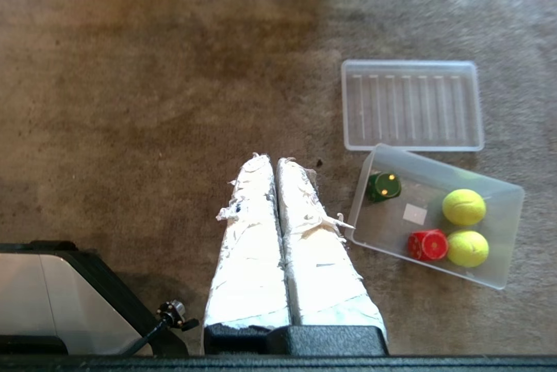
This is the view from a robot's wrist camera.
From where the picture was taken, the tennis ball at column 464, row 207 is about 572 mm away.
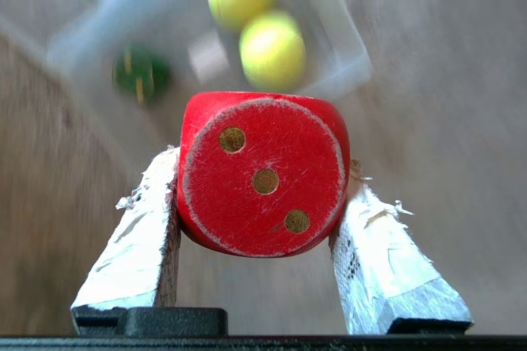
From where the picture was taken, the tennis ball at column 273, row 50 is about 317 mm away.
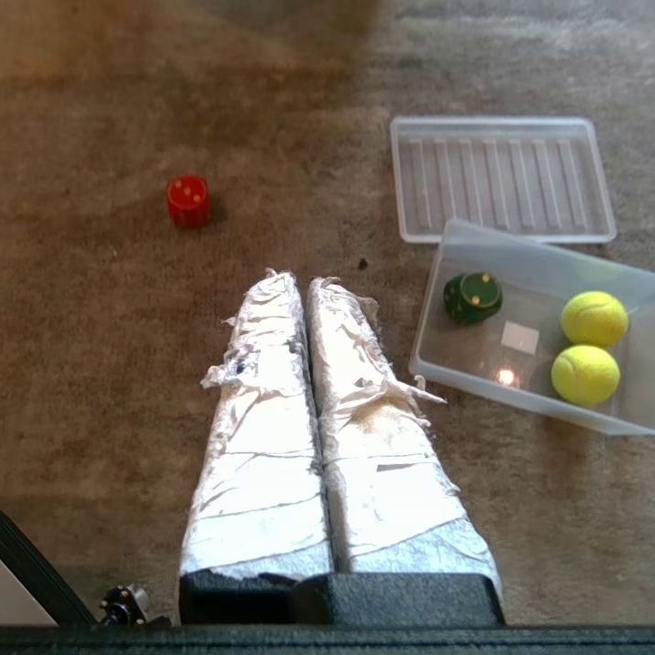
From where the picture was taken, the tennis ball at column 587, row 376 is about 622 mm away.
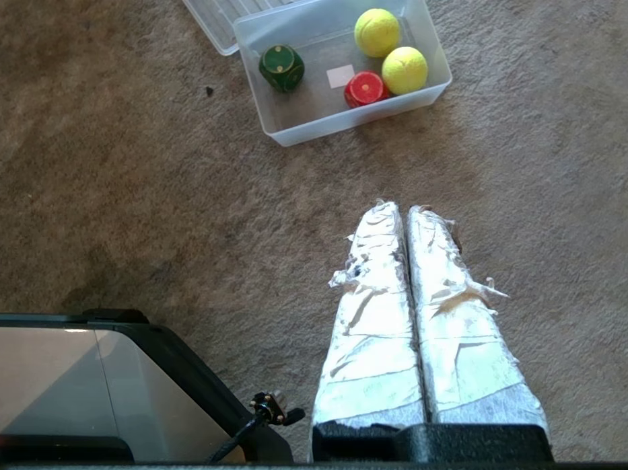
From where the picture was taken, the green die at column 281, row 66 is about 606 mm away.
